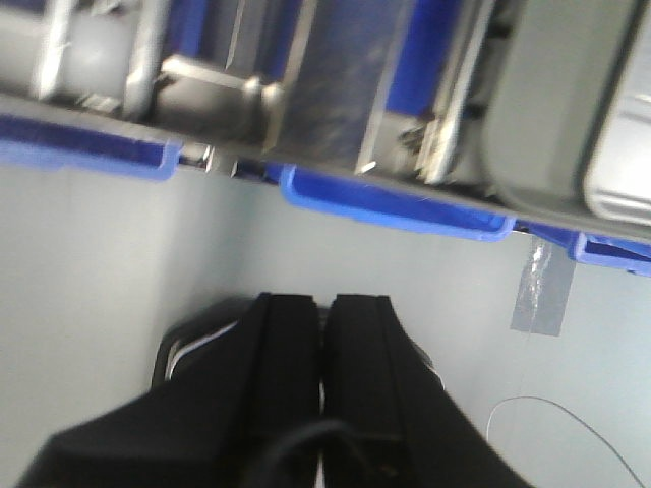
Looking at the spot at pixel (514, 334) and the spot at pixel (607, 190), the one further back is the spot at pixel (514, 334).
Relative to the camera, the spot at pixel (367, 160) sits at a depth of 0.261 metres.
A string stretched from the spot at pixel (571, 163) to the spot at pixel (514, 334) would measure 1.109 metres.
